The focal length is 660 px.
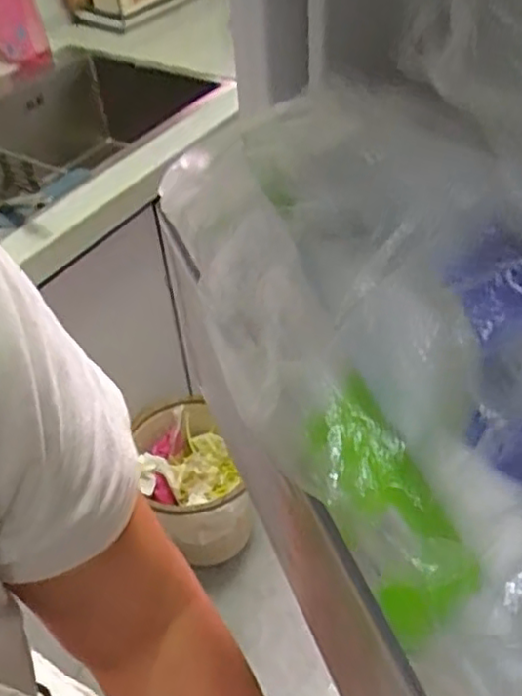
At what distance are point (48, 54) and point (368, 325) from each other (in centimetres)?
156.3

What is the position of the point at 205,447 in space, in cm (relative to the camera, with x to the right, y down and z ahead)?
(-12.1, 22.3, 145.5)

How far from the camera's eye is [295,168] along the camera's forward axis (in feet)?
0.603

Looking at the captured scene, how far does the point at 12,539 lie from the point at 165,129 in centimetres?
138.7

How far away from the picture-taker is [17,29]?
1460mm

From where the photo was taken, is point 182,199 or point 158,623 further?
point 158,623

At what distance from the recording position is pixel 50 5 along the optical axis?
4.998ft

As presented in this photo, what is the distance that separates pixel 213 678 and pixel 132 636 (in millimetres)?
52

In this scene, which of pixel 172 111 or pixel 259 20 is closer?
pixel 259 20

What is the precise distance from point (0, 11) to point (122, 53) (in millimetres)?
239

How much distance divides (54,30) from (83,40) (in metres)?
0.060

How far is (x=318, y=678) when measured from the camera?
1281 mm

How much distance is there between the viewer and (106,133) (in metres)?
1.601

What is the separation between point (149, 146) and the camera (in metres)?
1.551

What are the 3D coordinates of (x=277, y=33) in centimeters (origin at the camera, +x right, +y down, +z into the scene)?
(0.7, -10.9, 24.6)

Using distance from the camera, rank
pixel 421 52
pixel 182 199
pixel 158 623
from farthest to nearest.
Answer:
pixel 158 623, pixel 182 199, pixel 421 52

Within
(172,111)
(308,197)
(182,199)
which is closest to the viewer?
(308,197)

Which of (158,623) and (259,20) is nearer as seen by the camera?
(259,20)

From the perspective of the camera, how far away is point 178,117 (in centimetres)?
150.1

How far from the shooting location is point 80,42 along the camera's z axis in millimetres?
1555

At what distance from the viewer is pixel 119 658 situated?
353mm

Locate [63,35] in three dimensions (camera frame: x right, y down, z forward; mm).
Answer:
(-417, -664, 1551)

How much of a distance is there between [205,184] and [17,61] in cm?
144.3
